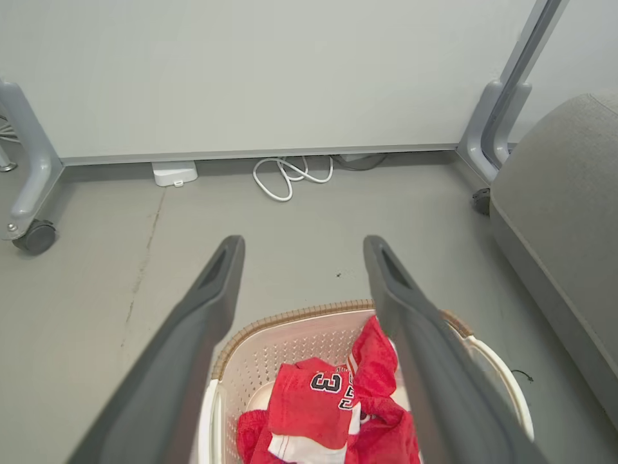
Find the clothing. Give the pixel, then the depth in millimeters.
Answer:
(322, 412), 292 millimeters

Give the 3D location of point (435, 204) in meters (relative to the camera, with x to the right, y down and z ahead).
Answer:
(0.292, -0.064, 0.722)

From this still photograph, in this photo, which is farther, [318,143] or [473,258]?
[318,143]

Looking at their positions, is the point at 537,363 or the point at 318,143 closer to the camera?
the point at 537,363

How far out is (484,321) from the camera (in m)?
0.529

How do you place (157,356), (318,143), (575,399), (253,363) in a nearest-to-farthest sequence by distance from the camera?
1. (157,356)
2. (253,363)
3. (575,399)
4. (318,143)

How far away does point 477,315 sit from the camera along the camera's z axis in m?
0.537

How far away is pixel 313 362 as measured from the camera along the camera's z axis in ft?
1.145

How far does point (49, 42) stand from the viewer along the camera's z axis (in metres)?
0.472

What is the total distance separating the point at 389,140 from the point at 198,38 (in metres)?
0.441

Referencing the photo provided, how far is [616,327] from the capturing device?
0.359 meters

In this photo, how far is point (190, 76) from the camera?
0.548 m

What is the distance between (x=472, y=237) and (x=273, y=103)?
494 millimetres

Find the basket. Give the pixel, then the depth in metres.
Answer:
[289,319], 0.353 metres

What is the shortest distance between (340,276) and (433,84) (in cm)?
43.9

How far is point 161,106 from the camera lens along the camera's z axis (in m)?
0.580

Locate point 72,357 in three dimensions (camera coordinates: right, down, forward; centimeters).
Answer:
(-33.7, 18.0, 44.8)

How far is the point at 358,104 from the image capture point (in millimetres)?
642

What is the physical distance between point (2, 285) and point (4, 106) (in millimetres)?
303
